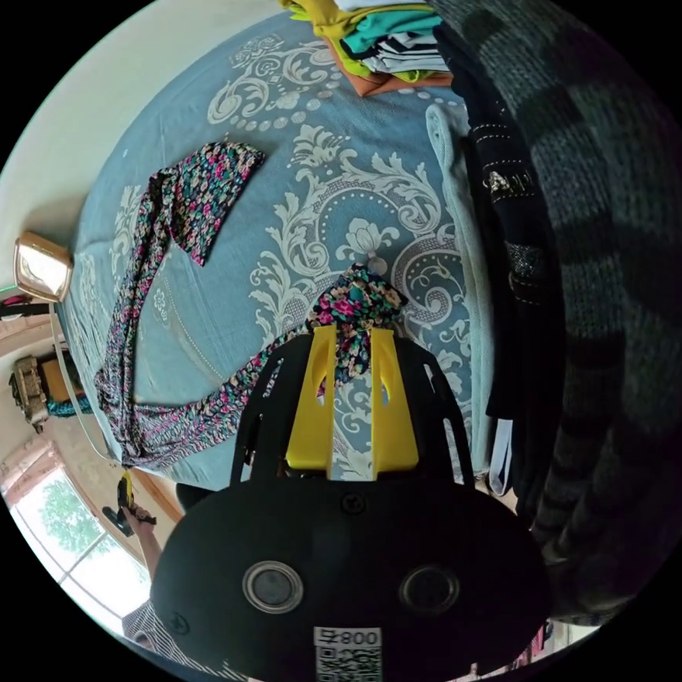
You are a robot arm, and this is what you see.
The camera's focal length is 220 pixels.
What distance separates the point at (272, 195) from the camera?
18.9 cm

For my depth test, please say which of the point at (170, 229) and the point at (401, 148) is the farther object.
The point at (170, 229)

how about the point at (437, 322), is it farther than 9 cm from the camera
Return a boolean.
True

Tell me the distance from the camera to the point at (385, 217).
17.2 cm

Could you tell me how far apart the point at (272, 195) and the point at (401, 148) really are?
13.5 cm

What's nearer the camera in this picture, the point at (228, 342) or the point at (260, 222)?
The point at (260, 222)

